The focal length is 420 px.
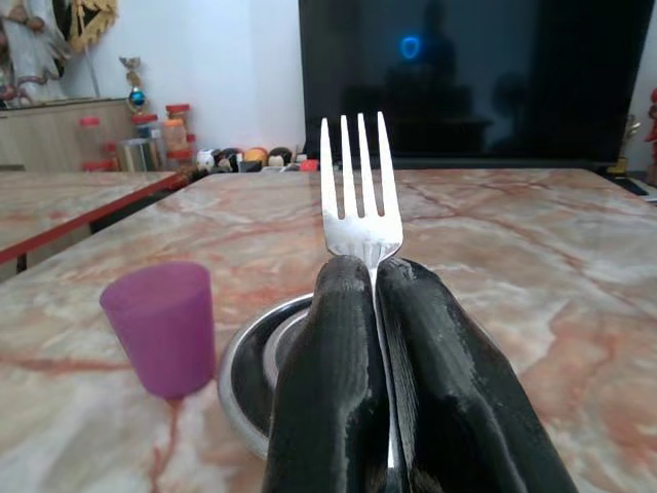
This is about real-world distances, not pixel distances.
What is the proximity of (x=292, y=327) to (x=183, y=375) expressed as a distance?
0.261ft

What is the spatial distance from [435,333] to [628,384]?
296mm

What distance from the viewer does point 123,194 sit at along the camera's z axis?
867 mm

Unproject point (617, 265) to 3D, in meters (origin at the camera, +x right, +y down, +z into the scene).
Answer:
(0.310, 0.023, 0.447)

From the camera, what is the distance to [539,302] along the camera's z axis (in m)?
0.383

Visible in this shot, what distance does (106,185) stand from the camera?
954mm

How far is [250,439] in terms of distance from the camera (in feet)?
0.659

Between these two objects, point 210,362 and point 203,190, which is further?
point 203,190

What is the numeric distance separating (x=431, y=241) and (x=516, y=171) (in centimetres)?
46.6

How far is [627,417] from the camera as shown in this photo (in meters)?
0.256

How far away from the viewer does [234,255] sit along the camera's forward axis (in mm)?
526

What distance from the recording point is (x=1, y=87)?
4.860ft

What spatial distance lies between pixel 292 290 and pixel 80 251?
340mm

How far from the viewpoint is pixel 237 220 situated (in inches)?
25.94

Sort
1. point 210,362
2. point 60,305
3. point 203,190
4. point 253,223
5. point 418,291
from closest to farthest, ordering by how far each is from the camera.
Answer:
1. point 418,291
2. point 210,362
3. point 60,305
4. point 253,223
5. point 203,190

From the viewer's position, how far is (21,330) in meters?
0.389

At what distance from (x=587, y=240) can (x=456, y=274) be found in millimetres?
201

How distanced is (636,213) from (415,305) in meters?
0.685

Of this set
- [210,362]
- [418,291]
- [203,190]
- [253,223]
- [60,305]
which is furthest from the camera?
[203,190]

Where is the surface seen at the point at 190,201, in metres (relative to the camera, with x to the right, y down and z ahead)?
(-0.263, -0.079, 0.786)

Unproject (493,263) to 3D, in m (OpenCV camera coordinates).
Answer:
(0.183, 0.022, 0.465)

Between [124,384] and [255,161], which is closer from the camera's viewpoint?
[124,384]

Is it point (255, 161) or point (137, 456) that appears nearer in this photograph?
point (137, 456)
